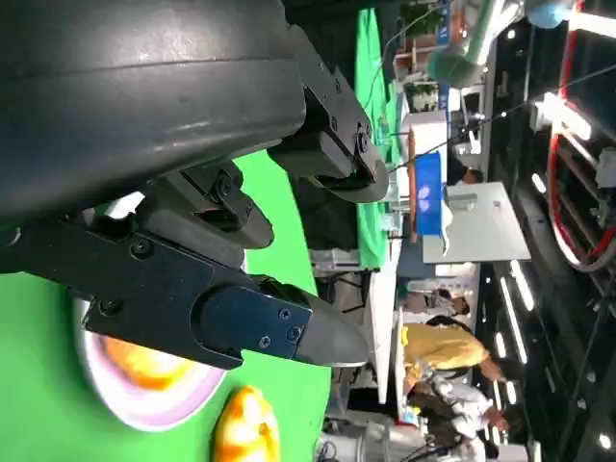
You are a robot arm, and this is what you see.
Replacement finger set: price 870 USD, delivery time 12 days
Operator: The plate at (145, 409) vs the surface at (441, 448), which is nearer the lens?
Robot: The plate at (145, 409).
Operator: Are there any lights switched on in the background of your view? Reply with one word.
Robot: Yes
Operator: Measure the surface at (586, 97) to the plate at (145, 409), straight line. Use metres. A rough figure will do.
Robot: About 5.9 m.
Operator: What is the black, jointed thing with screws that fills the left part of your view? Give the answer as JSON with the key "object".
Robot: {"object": "robot gripper"}
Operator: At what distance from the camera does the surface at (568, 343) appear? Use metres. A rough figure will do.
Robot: About 4.4 m.
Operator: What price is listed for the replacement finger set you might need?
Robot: 870 USD
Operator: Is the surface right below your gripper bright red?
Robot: No, the surface below your gripper is bright green.
